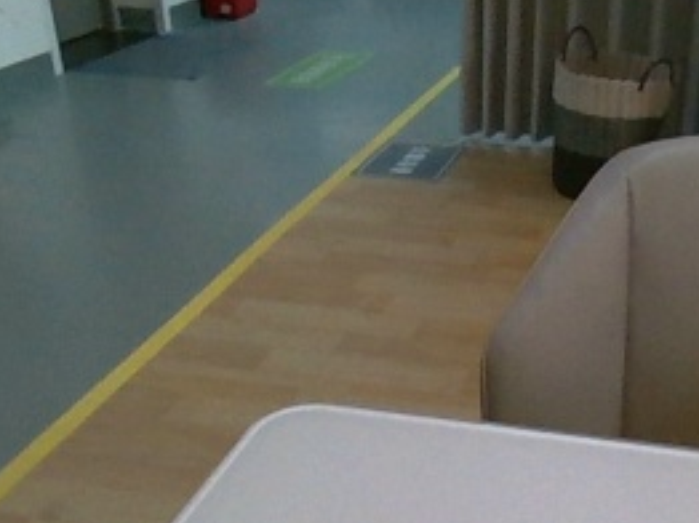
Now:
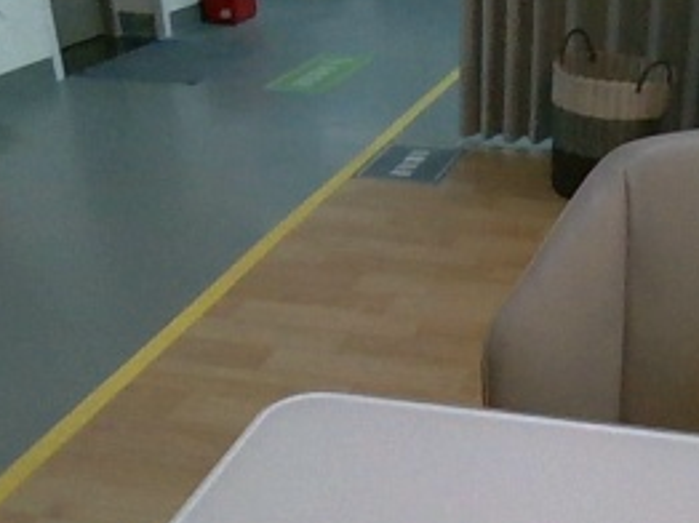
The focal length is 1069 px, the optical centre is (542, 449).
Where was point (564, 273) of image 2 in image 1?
[565, 283]
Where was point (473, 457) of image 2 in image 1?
[471, 473]
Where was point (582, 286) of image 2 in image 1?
[584, 296]
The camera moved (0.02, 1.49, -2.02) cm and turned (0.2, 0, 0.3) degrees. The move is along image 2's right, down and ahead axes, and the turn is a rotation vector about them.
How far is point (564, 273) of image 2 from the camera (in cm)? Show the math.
Same point in image 1: (565, 283)
Lens distortion: small
Without the rotation = (565, 283) rotated by (-0.2, 0, -0.3) degrees = (564, 287)
Disparity in y = 287 − 273 = 14 px
Pixels from centre = 287 − 449 = -162 px
Depth = (focal length × move down − pixels from centre × move ahead) ÷ disparity = (1069 × 1.49 − (-162) × (-2.02)) ÷ 14 = (1592.81 − 327.24) ÷ 14 = 1265.57 ÷ 14 = 90.4 cm
